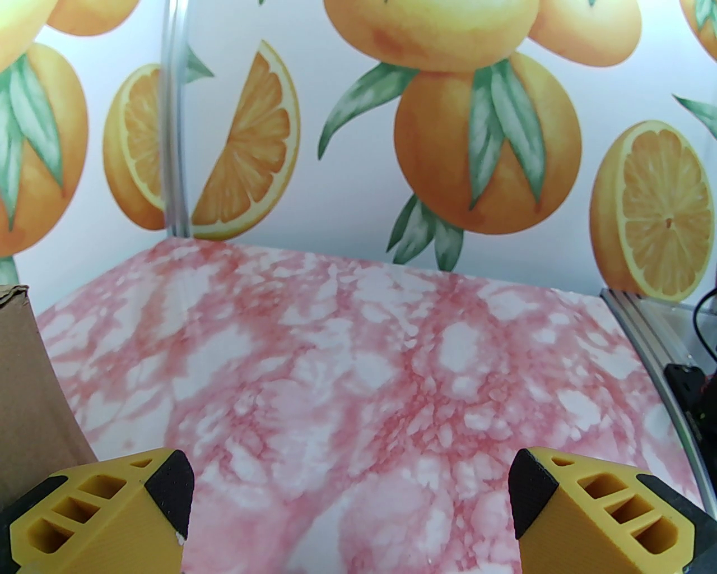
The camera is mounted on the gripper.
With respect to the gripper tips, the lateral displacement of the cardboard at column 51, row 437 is 11.8 cm to the left.
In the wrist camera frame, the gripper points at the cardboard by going down.
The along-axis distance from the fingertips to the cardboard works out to 1.1 cm.
